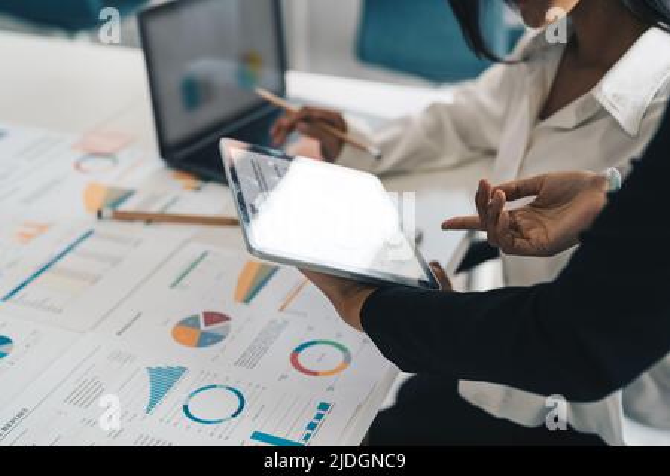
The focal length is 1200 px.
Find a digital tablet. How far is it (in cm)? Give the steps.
Position in the image: (322, 217)
Opposite edges: (224, 165), (438, 283)
Size in the image = √((438 - 224)² + (283 - 165)²) = 244 px
Physical size ≈ 25.0 cm
Distance from the camera = focal length · physical size / size in the image = 1200 · 25.0 / 244 = 123.0 cm
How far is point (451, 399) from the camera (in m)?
1.48
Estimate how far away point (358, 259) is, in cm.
118.3
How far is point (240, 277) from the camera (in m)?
1.35
